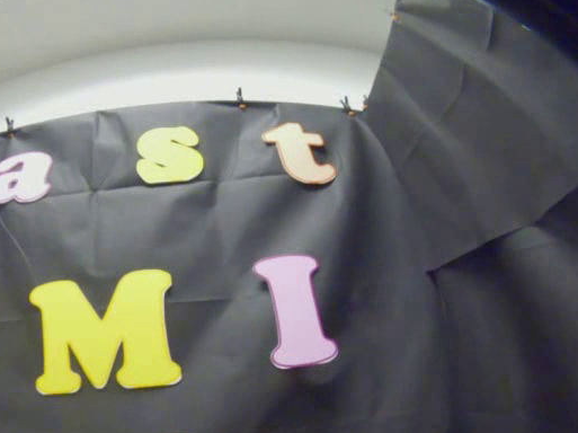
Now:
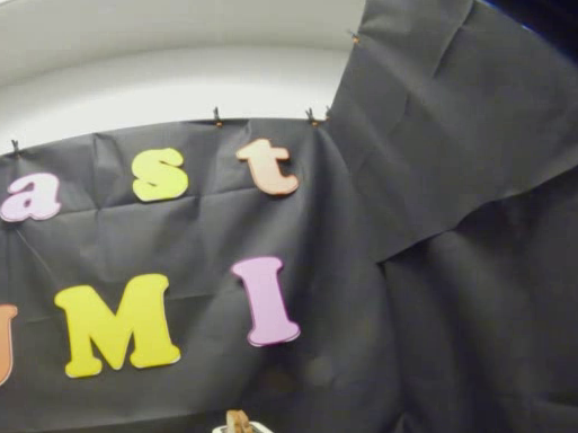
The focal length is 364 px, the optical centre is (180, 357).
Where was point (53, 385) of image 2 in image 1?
[21, 401]
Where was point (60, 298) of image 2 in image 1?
[36, 294]
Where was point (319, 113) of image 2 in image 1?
[355, 102]
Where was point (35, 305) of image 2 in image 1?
[8, 301]
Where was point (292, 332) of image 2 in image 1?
[327, 351]
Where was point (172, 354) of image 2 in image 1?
[172, 373]
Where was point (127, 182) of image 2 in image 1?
[131, 162]
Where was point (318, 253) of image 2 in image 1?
[359, 256]
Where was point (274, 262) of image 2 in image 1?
[307, 262]
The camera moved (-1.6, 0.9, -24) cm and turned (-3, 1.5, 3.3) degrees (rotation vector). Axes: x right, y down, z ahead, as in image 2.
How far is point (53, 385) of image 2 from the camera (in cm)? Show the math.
Match in image 1: (21, 401)
Lens distortion: too large to triangulate
Depth ≈ 100.9 cm
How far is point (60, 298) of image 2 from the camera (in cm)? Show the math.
Match in image 1: (36, 294)
Lens distortion: too large to triangulate
Depth ≈ 102.5 cm
